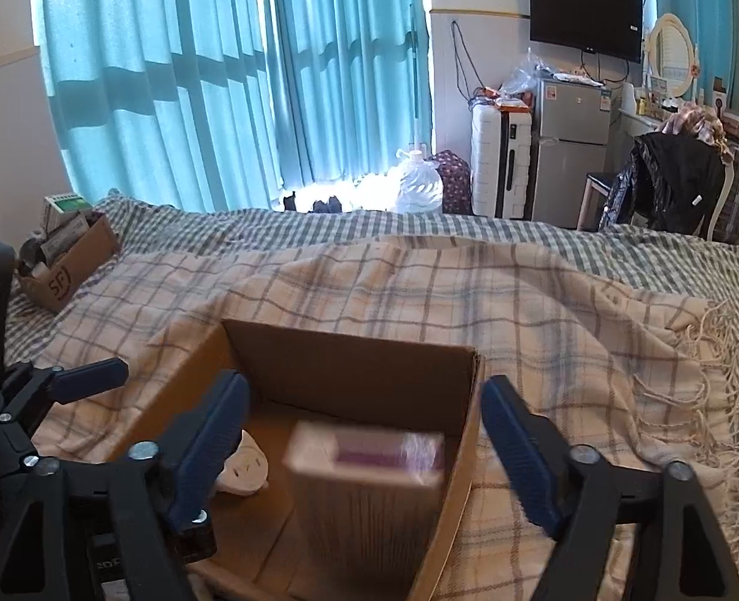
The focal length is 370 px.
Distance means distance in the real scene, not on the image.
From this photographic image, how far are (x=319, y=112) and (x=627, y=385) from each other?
226.5cm

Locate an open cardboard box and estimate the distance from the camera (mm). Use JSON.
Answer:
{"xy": [348, 362], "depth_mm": 277}

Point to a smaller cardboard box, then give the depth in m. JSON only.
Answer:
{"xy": [65, 265], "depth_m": 0.501}

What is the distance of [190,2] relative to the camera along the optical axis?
1.005m

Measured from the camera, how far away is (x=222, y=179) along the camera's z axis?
5.107 feet

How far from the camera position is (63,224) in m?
0.505

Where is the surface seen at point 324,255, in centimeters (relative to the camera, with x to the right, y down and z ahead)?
(-6.1, -6.0, 49.2)

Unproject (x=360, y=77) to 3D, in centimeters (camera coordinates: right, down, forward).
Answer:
(-5.3, -132.8, 193.9)

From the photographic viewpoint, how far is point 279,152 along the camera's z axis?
7.206 feet

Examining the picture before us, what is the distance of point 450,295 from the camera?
426mm

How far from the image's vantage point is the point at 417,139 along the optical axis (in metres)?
2.147

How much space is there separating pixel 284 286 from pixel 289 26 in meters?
2.089

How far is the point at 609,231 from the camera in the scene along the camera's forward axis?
51.7cm

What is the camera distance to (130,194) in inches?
39.26

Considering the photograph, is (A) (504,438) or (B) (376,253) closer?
(A) (504,438)

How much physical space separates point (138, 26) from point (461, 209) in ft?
5.907

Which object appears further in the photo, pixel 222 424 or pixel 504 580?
pixel 504 580

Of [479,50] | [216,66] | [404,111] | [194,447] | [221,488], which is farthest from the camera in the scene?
[404,111]

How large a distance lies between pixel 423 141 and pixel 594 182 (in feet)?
3.770
